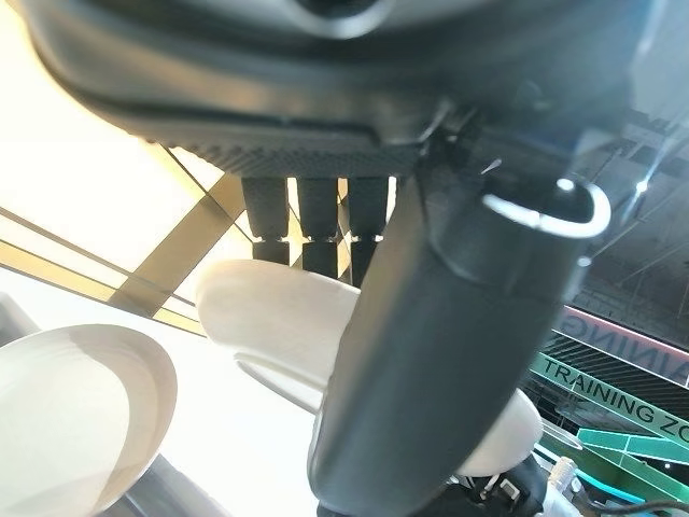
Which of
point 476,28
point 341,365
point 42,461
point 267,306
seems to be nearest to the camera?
point 476,28

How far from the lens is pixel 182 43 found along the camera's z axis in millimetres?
42

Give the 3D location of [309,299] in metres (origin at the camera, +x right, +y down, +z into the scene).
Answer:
(-0.015, 0.008, 0.098)

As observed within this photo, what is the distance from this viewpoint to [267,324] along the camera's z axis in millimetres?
99

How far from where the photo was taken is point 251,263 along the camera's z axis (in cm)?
11.5

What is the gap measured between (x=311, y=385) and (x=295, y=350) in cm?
1.1

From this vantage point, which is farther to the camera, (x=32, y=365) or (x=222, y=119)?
(x=32, y=365)

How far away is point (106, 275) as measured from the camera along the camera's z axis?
0.651 metres

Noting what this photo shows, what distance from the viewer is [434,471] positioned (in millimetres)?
64

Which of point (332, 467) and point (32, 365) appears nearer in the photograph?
point (332, 467)

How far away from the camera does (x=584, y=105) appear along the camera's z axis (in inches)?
1.87

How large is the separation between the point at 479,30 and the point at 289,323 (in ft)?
0.261

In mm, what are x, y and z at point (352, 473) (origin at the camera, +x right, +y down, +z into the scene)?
(-1, 44, 72)

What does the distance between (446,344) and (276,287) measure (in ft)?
0.208

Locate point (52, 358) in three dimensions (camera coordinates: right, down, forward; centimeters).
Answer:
(-30.9, 8.6, 33.2)

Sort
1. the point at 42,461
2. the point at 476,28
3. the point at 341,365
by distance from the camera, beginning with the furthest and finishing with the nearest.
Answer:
the point at 42,461 > the point at 341,365 > the point at 476,28

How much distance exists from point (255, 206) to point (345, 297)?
0.166 feet

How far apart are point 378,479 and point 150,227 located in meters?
0.767

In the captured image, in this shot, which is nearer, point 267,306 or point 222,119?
point 222,119

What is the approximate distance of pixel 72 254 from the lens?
0.572 metres

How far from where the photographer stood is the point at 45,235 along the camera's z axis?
1.697ft

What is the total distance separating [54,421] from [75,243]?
0.393 meters

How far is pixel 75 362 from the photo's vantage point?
1.110ft
